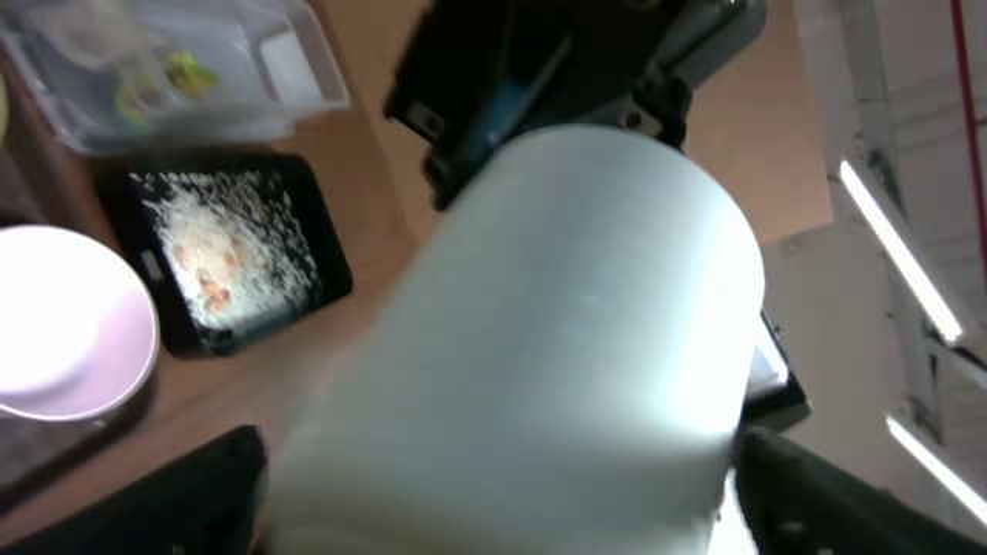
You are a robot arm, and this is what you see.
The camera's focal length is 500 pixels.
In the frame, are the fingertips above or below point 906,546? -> above
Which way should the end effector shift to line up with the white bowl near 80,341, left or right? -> left
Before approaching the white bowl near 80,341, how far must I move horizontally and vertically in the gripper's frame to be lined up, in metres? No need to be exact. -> left: 0.28 m, down: 0.12 m
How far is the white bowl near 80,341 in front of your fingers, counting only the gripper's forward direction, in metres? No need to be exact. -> 0.21 m
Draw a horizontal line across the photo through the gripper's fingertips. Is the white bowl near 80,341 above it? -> yes
